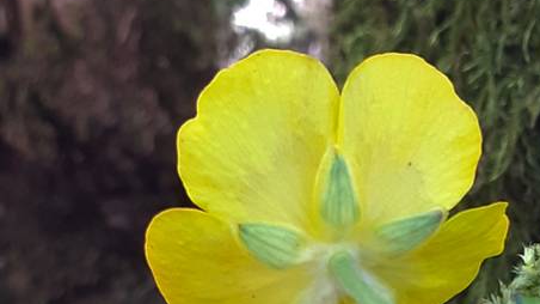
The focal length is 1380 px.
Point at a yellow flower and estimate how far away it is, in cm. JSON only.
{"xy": [318, 208], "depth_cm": 9.4}
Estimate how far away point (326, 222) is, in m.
0.094
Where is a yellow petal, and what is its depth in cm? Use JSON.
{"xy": [259, 139], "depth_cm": 9.5}
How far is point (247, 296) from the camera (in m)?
0.096
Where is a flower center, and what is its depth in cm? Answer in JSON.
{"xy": [336, 241], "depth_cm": 9.5}
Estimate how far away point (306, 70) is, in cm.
9.6
